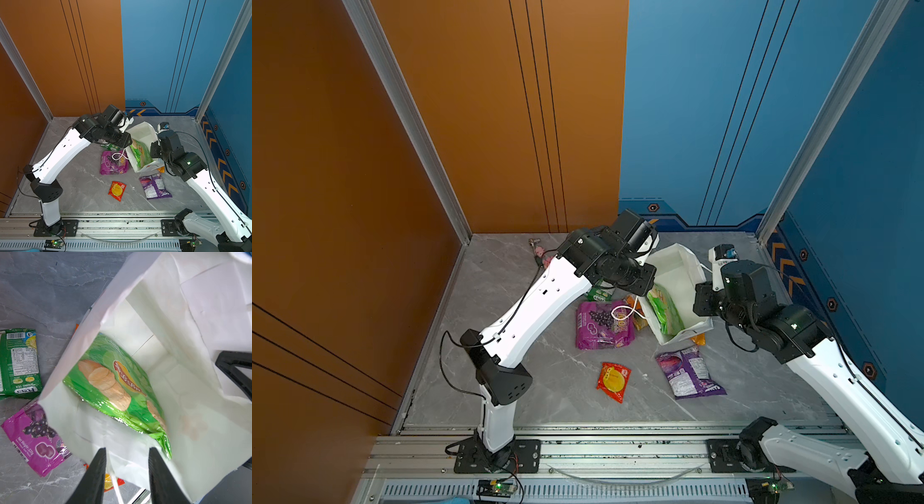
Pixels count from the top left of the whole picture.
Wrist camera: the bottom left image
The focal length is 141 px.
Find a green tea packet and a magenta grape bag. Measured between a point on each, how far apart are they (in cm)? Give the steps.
Green tea packet: pixel (5, 365), depth ≈ 31.5 cm
Magenta grape bag: pixel (38, 439), depth ≈ 28.8 cm
Offset across the image ≈ 16.8 cm
Depth offset = 31.5 - 28.8 = 2.7 cm
Total distance = √(offset across the image² + depth offset²) = √(16.8² + 2.7²) = 17.0 cm
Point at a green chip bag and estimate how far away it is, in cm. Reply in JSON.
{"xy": [116, 391], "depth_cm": 16.9}
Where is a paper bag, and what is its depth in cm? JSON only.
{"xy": [203, 306], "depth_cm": 11.6}
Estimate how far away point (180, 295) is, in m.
0.124
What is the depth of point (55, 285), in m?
0.396
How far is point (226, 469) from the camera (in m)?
0.155
